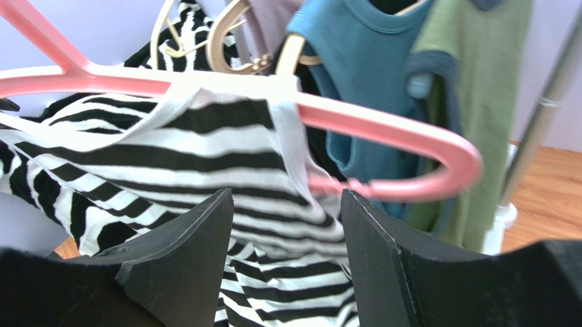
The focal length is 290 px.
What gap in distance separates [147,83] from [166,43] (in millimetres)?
731

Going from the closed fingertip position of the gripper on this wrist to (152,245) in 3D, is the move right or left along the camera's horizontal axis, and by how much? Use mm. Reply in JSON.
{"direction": "left", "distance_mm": 35}

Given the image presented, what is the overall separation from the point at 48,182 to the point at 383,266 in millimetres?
729

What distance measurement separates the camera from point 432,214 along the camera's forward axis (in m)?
0.388

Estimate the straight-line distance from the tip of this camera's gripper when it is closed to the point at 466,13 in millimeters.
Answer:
205

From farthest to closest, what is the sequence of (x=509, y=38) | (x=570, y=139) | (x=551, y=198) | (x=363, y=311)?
(x=570, y=139), (x=551, y=198), (x=509, y=38), (x=363, y=311)

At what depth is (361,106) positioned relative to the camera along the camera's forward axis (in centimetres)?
35.1

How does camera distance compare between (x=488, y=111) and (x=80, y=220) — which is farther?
(x=80, y=220)

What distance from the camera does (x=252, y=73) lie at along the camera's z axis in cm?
36.0

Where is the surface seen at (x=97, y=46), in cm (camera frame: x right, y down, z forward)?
(-47.3, -29.0, 72.6)

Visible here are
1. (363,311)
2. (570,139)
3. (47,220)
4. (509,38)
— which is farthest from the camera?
(47,220)

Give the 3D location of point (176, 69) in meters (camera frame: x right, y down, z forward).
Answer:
(-0.282, -0.237, 0.745)

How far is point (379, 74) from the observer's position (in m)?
0.346

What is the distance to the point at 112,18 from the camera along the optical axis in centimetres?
73.8

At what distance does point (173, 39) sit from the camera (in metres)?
0.794

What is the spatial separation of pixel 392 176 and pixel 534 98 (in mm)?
393

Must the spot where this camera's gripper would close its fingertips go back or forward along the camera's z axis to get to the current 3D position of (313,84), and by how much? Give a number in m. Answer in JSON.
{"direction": "forward", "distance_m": 0.212}

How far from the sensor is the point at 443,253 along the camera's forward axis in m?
0.067

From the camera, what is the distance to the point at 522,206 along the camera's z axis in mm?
542

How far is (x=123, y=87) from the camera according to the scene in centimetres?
16.1

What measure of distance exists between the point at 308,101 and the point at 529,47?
0.606m

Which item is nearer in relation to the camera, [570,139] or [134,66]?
[570,139]

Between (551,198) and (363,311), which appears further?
(551,198)

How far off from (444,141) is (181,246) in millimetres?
133

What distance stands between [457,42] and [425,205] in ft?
0.732

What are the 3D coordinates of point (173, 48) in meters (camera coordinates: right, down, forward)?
(-0.301, -0.303, 0.776)

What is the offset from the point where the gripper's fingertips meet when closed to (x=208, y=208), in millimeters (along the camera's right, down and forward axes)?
(-30, 1, -35)
